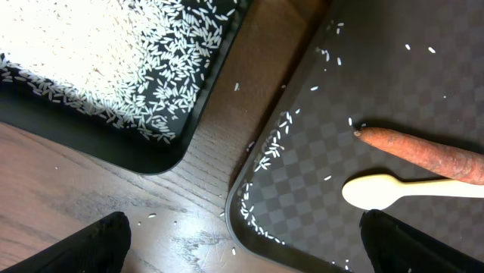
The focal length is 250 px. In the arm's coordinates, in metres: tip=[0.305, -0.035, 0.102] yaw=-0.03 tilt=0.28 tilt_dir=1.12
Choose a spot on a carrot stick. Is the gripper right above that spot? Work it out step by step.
Carrot stick: at (456, 163)
Where the gripper would land: (227, 151)
Gap right in the picture ~ 0.195 m
Gap up in the picture ~ -0.010 m
Picture right, in the arm's axes = (cos(yaw), sin(yaw)) = (cos(-0.03), sin(-0.03)) = (1.000, -0.030)
Picture up, in the arm's axes = (-sin(yaw), cos(yaw)) = (0.030, 1.000)
Move = gap right * picture right + gap up * picture up = 0.195 * (1.000, -0.030) + (-0.010) * (0.030, 1.000) = (0.195, -0.016) m
Target = tip + move = (0.305, -0.035) + (0.195, -0.016) = (0.500, -0.051) m
Distance to move = sqrt(0.195**2 + (-0.016)**2) = 0.196 m
Lined up (within 0.02 m)? 0.196 >= 0.02, so no
